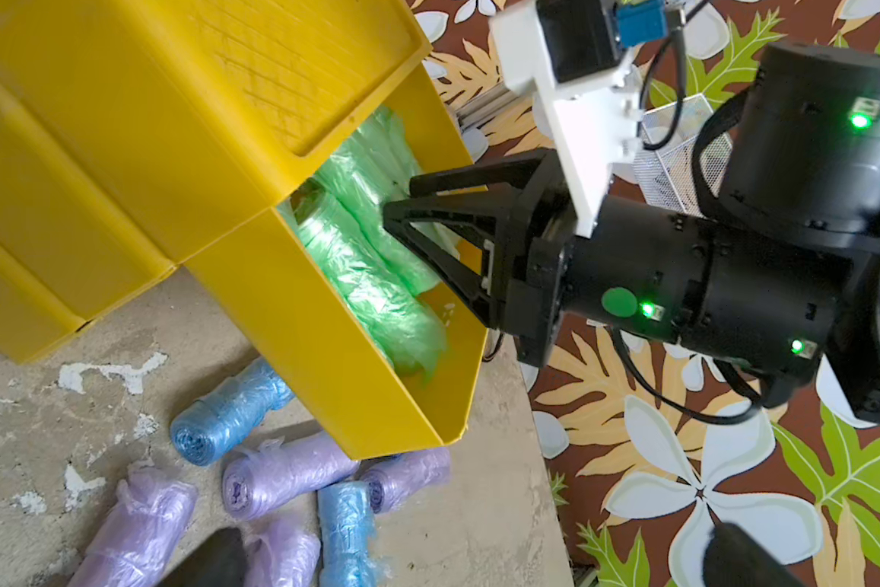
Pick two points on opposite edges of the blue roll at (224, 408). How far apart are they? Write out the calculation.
Real size ≈ 3.6 cm
Edge pixels: (210, 391), (246, 435)
Apparent size = √((246 − 210)² + (435 − 391)²) = 57 px
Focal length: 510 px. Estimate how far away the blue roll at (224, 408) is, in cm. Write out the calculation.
Distance from the camera = focal length × real size ÷ apparent size = 510 × 3.6 ÷ 57 = 32.2 cm
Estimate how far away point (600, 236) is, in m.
0.224
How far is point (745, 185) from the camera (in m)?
0.197
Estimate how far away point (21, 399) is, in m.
0.273
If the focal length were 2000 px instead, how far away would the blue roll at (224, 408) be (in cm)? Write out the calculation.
Distance from the camera = focal length × real size ÷ apparent size = 2000 × 3.6 ÷ 57 = 126.3 cm
